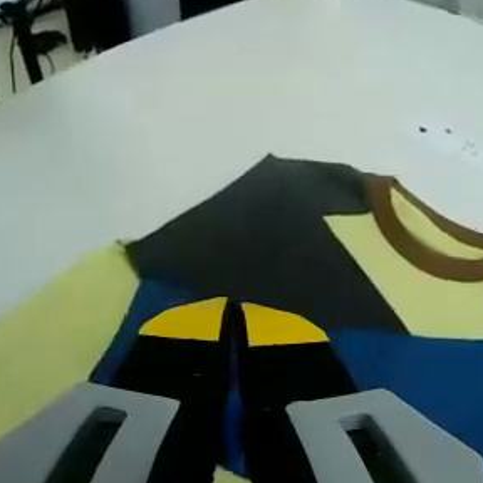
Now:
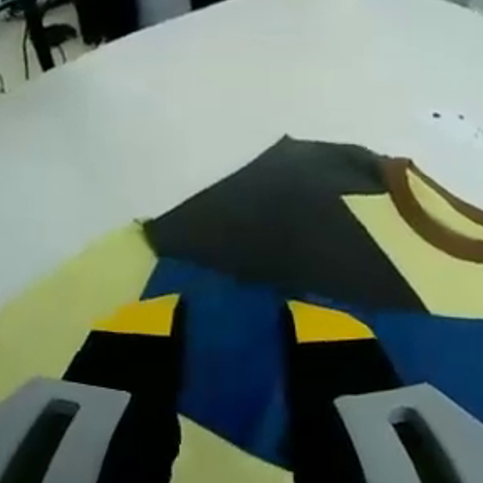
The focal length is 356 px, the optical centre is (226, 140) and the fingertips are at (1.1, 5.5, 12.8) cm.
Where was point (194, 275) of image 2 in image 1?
[177, 297]
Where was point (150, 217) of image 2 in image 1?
[132, 238]
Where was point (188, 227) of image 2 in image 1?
[178, 241]
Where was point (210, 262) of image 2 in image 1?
[195, 284]
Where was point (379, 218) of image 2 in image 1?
[362, 239]
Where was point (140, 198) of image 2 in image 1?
[125, 216]
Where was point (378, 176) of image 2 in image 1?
[361, 195]
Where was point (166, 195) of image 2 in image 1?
[151, 215]
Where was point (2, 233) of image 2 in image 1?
out of view
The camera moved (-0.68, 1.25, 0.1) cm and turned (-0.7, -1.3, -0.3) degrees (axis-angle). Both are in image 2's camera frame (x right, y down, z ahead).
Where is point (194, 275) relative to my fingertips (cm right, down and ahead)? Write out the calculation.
Match in image 1: (177, 297)
Lens distortion: too large to triangulate
Depth by eye ~ 21.4 cm
Right of the camera ~ -2.0 cm
Down from the camera ~ 8.6 cm
Offset = (right, down, depth) - fingertips = (-2.0, 8.6, 21.4) - (1.1, 5.5, 12.8) = (-3.1, 3.1, 8.6) cm
Would closing now pinch that exact spot? no
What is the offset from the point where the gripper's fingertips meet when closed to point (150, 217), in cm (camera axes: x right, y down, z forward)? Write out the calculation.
Match in image 1: (132, 238)
Lens distortion: too large to triangulate
Depth by eye ~ 26.3 cm
Right of the camera ~ -5.8 cm
Down from the camera ~ 5.9 cm
Offset = (right, down, depth) - fingertips = (-5.8, 5.9, 26.3) - (1.1, 5.5, 12.8) = (-6.9, 0.4, 13.5) cm
Would closing now pinch that exact spot? no
